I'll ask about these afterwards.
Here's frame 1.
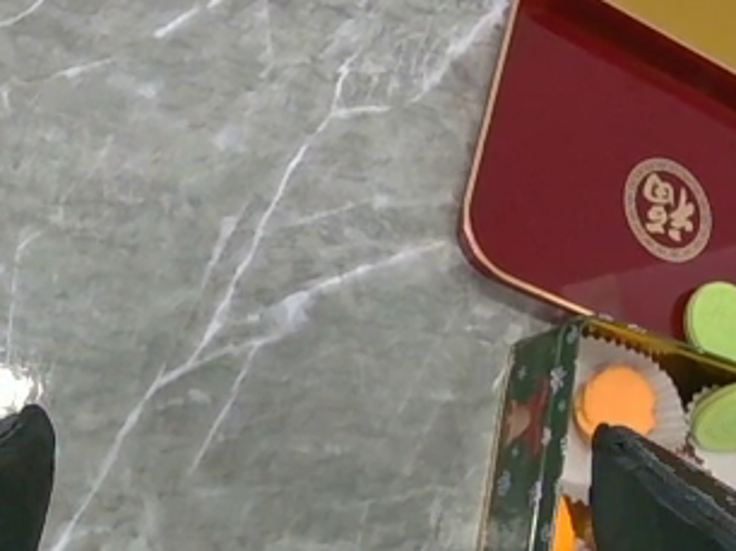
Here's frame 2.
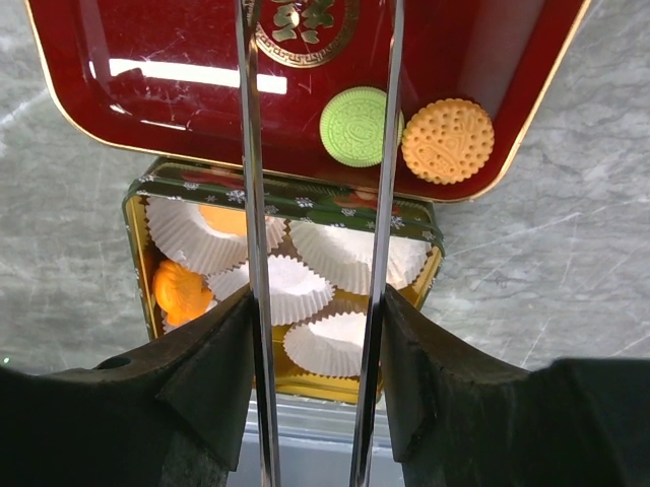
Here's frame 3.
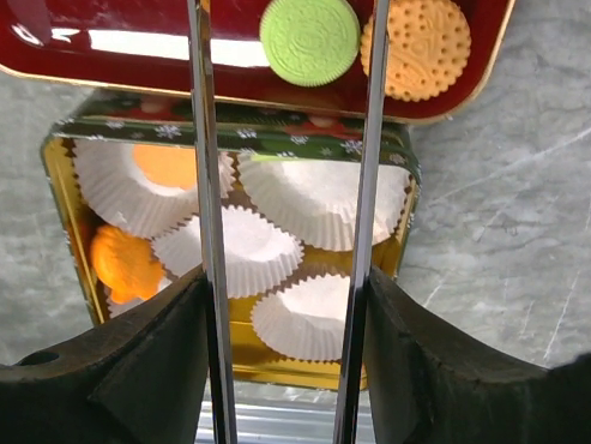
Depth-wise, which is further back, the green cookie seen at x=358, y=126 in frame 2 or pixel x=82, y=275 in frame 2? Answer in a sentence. Depth comparison of the green cookie seen at x=358, y=126 in frame 2 and pixel x=82, y=275 in frame 2: the farther is pixel x=82, y=275 in frame 2.
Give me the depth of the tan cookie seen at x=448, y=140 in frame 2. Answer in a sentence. The tan cookie seen at x=448, y=140 in frame 2 appears at a camera distance of 21.1cm.
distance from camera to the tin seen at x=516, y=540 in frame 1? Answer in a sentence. The estimated depth of the tin seen at x=516, y=540 in frame 1 from the camera is 37.7cm.
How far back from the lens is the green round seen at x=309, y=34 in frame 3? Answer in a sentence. The green round seen at x=309, y=34 in frame 3 appears at a camera distance of 20.9cm.
